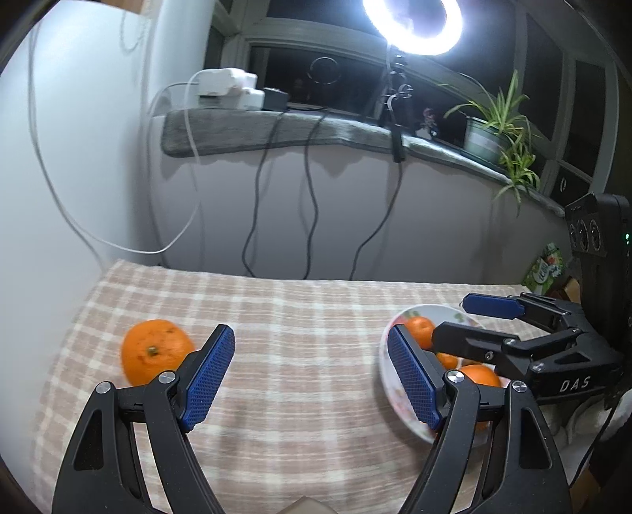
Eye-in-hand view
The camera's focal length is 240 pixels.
What distance separates the lone orange at (155, 350) from the camera? Answer in inches. Answer in a sentence.
Answer: The lone orange at (155, 350) sits about 5.9 inches away.
I'm trying to tell which is farther from the camera, the checked tablecloth at (296, 316) or the spot at pixel (174, 87). Answer in a sentence.
Answer: The more distant is the spot at pixel (174, 87).
what is distance of the plate at (388, 378) to the camera
Answer in inches. Answer in a sentence.
Answer: That's 7.3 inches.
Find the distance between the spot at pixel (138, 232) and the camera. Answer in inches. Tell me briefly.
Answer: 14.5 inches or so.
Under 7 inches from the camera, the spot at pixel (239, 152)?
Answer: Nope.
Depth check: which is nearer the camera, the spot at pixel (280, 119) or the spot at pixel (108, 325)? Answer in a sentence.
Answer: The spot at pixel (108, 325) is closer to the camera.
